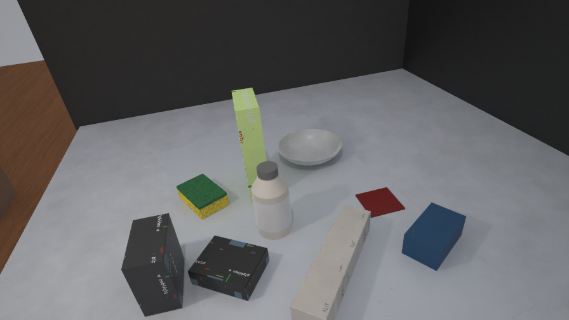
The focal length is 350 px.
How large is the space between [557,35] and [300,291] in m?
0.641

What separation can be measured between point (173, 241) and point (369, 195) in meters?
0.326

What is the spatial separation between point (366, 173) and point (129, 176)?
481 mm

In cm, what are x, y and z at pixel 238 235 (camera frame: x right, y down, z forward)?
(-7.2, 11.9, 54.5)

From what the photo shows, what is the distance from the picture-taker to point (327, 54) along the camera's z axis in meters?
1.035

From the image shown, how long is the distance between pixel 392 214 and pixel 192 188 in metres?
0.342

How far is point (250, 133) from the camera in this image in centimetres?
53.9

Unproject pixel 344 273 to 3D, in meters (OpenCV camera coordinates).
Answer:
(0.073, 0.138, 0.422)

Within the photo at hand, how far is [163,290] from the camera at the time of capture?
1.380ft

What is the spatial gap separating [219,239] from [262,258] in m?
0.075

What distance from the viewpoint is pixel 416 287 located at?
440mm

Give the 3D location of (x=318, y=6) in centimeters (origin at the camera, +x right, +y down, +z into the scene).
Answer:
(9.4, -42.4, 95.7)

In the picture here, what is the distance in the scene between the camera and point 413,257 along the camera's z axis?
1.563 feet

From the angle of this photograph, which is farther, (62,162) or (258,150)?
(62,162)

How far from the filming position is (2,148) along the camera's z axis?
7.499ft

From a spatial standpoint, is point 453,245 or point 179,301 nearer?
point 179,301

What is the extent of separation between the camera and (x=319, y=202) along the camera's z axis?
23.50 inches

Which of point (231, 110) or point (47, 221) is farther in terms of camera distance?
point (231, 110)

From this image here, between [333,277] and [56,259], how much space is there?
0.426 m

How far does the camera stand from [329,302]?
0.390 meters

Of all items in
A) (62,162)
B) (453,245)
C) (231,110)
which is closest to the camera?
(453,245)

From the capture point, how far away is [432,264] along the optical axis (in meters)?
0.458

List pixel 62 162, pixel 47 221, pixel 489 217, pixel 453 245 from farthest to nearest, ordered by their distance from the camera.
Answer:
pixel 62 162 > pixel 47 221 > pixel 489 217 > pixel 453 245
